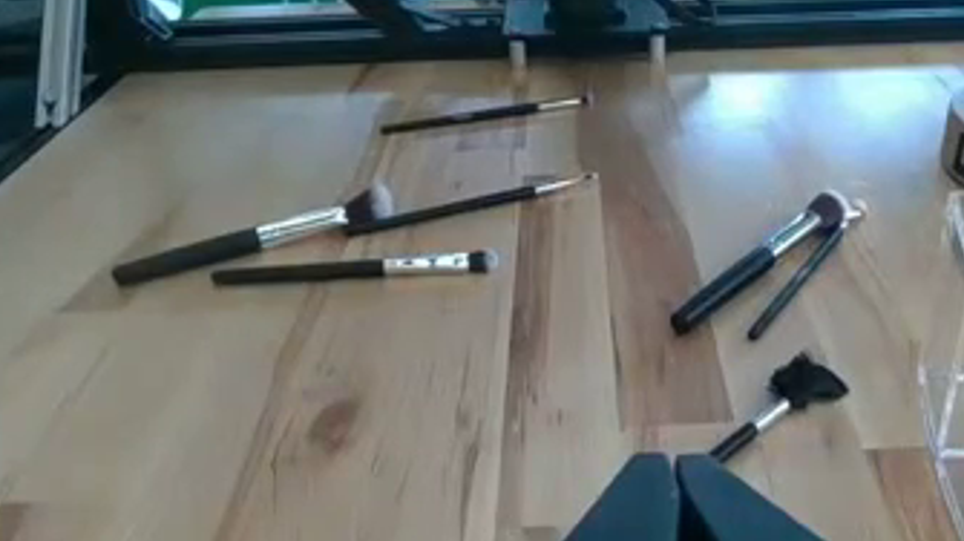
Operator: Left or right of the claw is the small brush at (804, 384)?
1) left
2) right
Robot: 2)
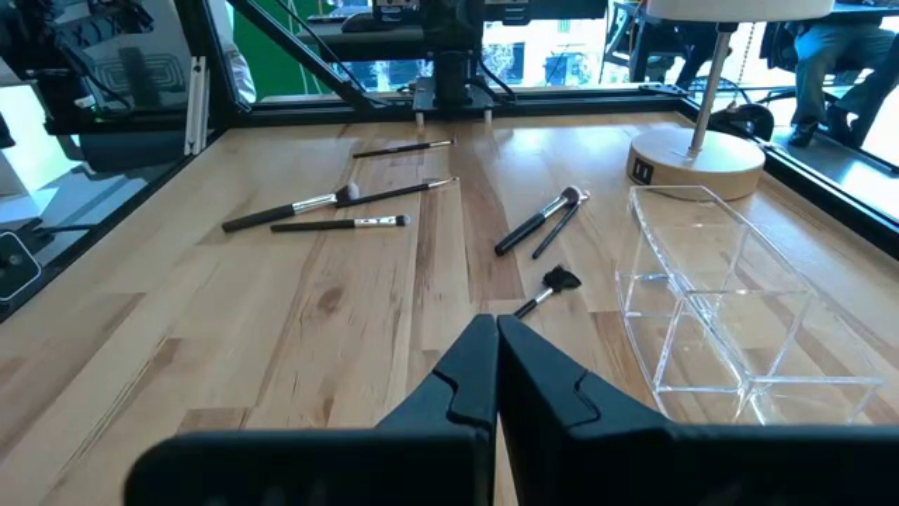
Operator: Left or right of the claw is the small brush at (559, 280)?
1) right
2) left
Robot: 1)
